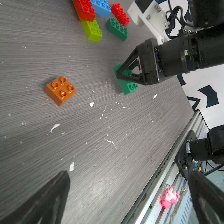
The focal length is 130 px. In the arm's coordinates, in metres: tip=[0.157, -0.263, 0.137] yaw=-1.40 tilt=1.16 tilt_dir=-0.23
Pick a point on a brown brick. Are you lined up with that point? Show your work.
Brown brick: at (60, 90)
Where the gripper would land, going straight down: (68, 182)
Gap right in the image ≈ -0.047 m
Gap up in the image ≈ 0.114 m
Image right, in the arm's axes = (cos(yaw), sin(yaw)) = (cos(-1.40), sin(-1.40)) = (0.170, -0.985)
Image up, in the arm's axes = (-sin(yaw), cos(yaw)) = (0.985, 0.170)
Move = gap right × image right + gap up × image up = -0.047 × (0.170, -0.985) + 0.114 × (0.985, 0.170) = (0.104, 0.066) m
Target = tip + move = (0.157, -0.263) + (0.104, 0.066) = (0.261, -0.197) m
Distance to move = √(0.104² + 0.066²) = 0.123 m
Lined up (within 0.02 m)? 0.123 ≥ 0.02, so no
